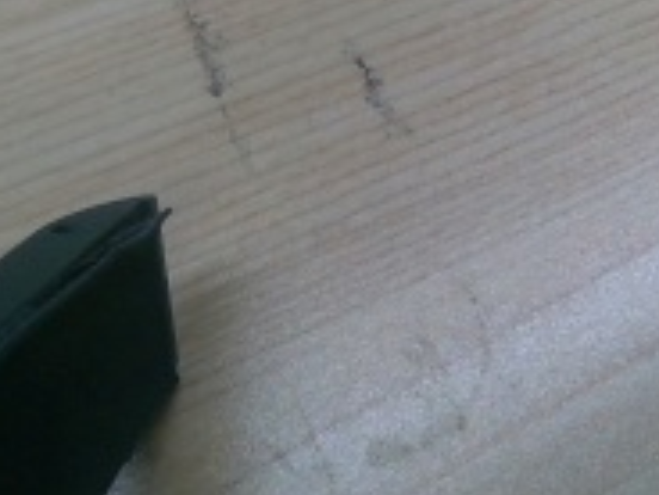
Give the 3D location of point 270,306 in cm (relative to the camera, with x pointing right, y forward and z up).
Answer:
(-0.7, 10.3, -0.7)

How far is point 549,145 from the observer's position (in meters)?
0.106

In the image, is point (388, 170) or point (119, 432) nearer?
point (119, 432)

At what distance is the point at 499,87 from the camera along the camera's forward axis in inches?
4.36

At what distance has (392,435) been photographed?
95mm

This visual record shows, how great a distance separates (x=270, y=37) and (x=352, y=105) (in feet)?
0.060

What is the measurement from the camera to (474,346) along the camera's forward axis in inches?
3.83

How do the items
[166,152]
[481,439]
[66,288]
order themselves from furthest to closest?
[166,152] → [481,439] → [66,288]

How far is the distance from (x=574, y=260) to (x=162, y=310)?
5.1 cm

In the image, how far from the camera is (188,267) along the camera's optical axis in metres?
0.107

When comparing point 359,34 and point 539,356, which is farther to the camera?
point 359,34

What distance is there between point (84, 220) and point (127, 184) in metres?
0.033

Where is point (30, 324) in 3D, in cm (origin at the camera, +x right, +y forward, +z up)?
(-2.3, 6.6, -0.6)

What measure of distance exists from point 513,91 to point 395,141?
0.063 feet

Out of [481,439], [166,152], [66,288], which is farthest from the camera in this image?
[166,152]

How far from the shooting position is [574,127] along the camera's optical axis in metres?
0.106

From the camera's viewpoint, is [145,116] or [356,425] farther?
[145,116]

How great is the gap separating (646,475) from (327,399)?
3.9 centimetres

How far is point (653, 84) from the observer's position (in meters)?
0.107

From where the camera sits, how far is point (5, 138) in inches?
4.69

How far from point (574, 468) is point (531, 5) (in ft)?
0.225

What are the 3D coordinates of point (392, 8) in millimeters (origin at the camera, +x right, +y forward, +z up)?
(10, 119, 37)

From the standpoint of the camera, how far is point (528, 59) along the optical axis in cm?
11.2
